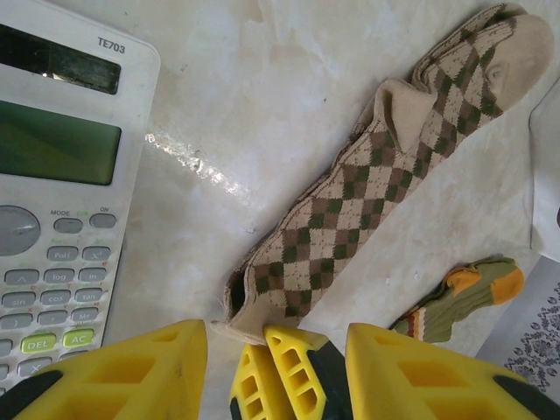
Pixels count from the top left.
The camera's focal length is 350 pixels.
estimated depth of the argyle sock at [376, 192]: 0.232 metres
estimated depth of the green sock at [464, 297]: 0.430 metres
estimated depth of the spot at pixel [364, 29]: 0.189 metres
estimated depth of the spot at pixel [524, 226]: 0.508 metres
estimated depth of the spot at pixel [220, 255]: 0.192 metres
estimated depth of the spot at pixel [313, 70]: 0.180 metres
